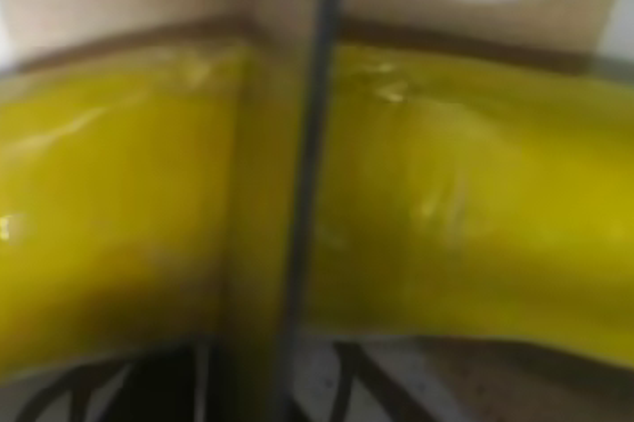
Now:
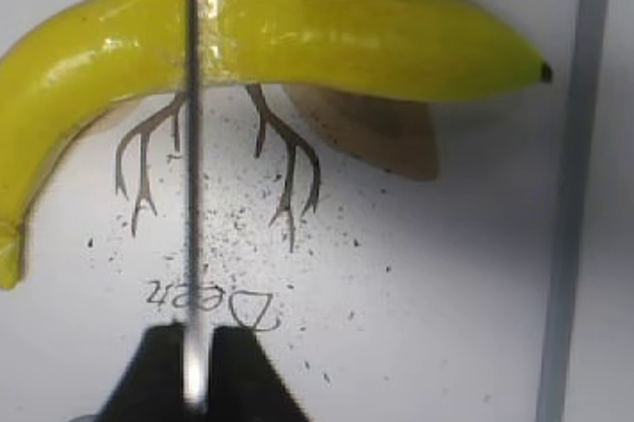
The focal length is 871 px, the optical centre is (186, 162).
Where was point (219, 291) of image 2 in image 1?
out of view
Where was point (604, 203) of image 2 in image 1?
out of view
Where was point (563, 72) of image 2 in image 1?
out of view
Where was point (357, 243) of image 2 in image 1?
out of view
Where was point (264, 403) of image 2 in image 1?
on the gripper
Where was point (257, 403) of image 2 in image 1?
on the gripper
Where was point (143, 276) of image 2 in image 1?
out of view
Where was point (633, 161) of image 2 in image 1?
out of view
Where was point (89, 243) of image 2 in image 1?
out of view
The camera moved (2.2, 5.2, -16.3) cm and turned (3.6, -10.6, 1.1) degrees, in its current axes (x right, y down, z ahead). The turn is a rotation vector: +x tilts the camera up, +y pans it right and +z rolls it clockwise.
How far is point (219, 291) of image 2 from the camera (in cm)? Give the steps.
Match in image 1: out of view, so can't triangulate
Depth by eye ≈ 29.3 cm
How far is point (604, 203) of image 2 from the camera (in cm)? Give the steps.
Match in image 1: out of view, so can't triangulate
Depth by eye ≈ 27.5 cm
